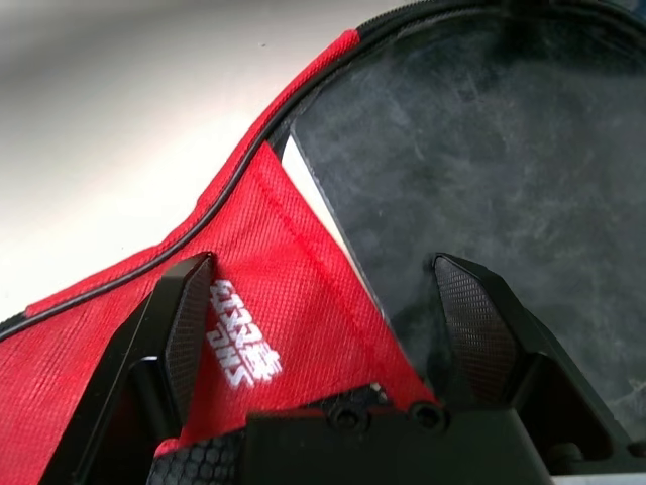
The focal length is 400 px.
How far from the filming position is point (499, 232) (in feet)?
0.45

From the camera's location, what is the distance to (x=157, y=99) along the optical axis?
14.0 centimetres

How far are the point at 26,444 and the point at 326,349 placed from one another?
0.10 metres

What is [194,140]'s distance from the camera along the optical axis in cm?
13.8

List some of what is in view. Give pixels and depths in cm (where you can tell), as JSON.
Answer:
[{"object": "white logo", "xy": [242, 327]}, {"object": "ping-pong paddle", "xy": [473, 183], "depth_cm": 14.0}]

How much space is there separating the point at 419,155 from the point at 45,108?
0.441ft

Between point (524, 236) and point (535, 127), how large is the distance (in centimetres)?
4.0

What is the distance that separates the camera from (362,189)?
5.54 inches

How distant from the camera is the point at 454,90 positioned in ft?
0.47

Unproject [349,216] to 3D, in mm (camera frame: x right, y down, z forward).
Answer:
(11, -9, 140)

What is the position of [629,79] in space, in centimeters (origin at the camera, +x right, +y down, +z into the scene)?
(10.6, -5.6, 13.4)

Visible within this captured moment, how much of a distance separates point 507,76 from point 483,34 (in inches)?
0.67

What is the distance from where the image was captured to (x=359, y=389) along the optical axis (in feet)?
0.41

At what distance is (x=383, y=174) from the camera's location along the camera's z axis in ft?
0.46

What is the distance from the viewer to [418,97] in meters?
0.14
